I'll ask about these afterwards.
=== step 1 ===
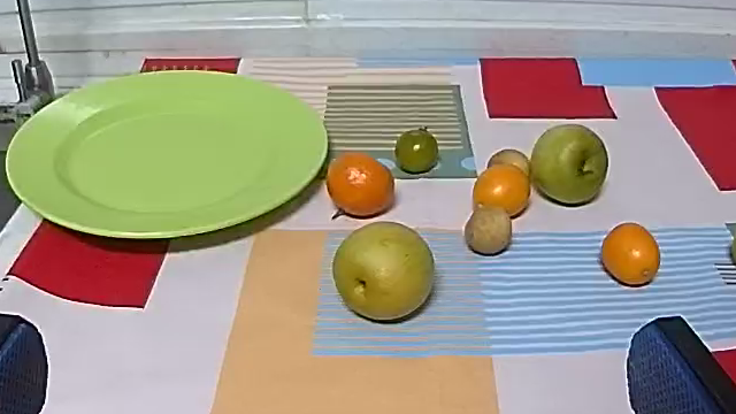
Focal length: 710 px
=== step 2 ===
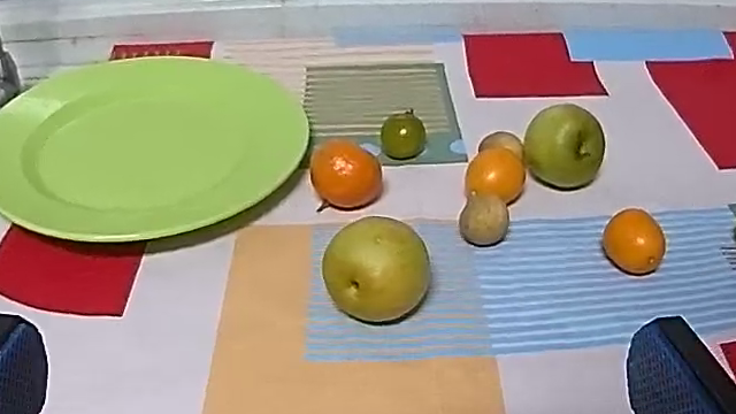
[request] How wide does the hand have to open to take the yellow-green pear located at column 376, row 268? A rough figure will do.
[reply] Around 2 inches.
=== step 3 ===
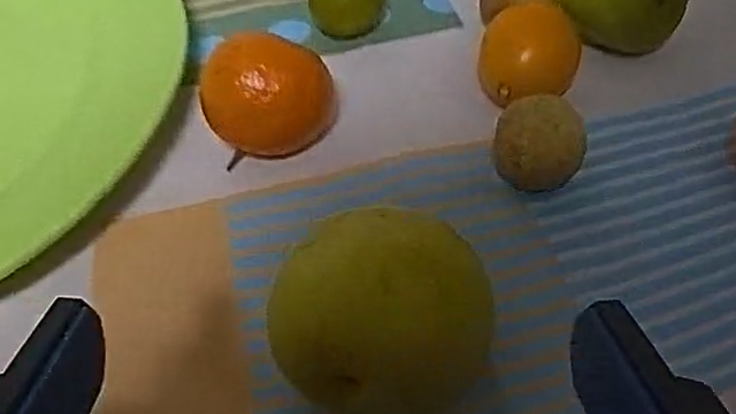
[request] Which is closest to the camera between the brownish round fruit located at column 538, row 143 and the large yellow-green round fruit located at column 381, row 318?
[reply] The large yellow-green round fruit.
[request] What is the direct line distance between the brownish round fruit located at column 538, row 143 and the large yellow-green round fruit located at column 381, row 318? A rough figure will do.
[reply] Around 3 inches.
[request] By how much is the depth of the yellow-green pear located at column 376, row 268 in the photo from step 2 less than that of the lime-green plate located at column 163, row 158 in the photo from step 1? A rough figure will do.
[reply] 7 inches.
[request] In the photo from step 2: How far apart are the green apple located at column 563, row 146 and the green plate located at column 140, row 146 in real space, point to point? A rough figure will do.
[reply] Around 10 inches.
